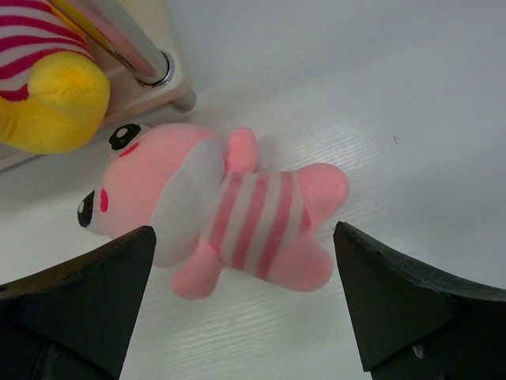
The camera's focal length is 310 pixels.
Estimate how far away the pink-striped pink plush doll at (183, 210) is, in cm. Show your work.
Actual span: about 18.2 cm
Edges: (81, 204), (324, 220)
Span in the image = sqrt((324 - 81)^2 + (220 - 204)^2) = 244 px
Depth = focal length * actual span / span in the image = 310 * 18.2 / 244 = 23.1 cm
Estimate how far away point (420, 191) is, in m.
0.265
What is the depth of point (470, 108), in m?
0.264
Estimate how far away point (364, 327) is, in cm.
11.0
